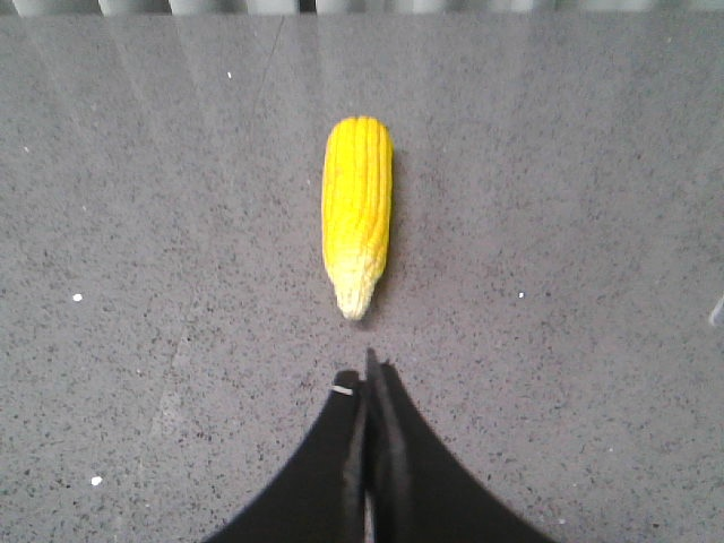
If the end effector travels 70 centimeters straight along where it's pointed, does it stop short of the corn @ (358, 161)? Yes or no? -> no
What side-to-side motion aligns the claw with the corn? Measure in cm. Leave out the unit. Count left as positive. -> 0.6
